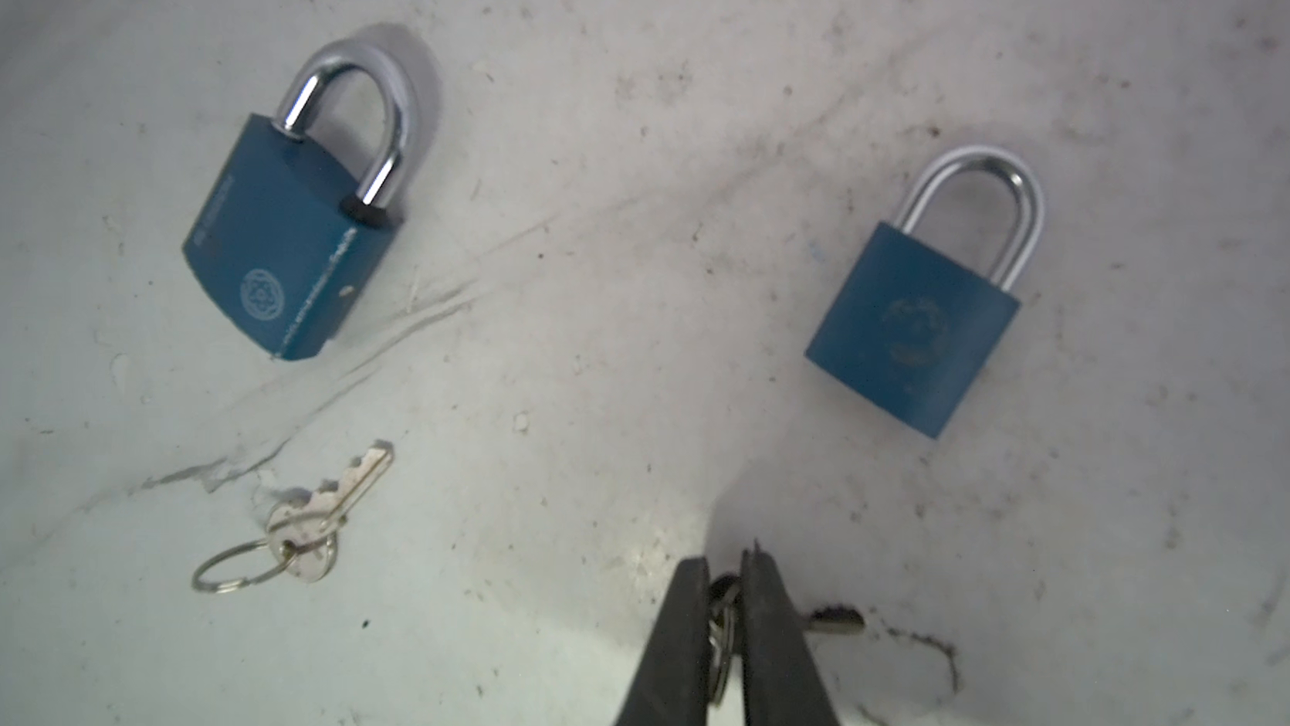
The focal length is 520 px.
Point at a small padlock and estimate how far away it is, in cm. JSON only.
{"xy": [916, 321], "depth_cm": 8.1}
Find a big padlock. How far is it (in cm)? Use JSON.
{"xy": [293, 228], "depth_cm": 10.6}
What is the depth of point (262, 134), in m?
0.11
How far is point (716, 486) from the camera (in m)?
0.10
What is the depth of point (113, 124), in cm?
13.7
